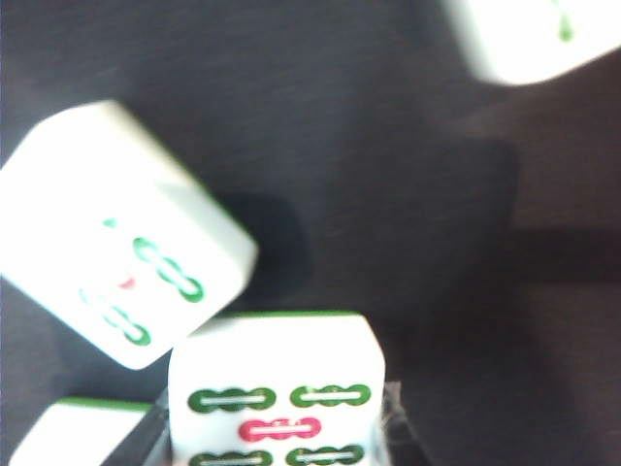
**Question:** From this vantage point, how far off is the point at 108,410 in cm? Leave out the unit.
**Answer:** 11.6

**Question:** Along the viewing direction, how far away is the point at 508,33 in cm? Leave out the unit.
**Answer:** 7.5

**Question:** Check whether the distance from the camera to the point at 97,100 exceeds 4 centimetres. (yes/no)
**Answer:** Yes

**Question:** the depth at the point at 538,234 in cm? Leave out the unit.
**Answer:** 10.6

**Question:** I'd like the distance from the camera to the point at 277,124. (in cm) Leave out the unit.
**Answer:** 9.6

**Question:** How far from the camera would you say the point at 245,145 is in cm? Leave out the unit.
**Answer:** 9.8

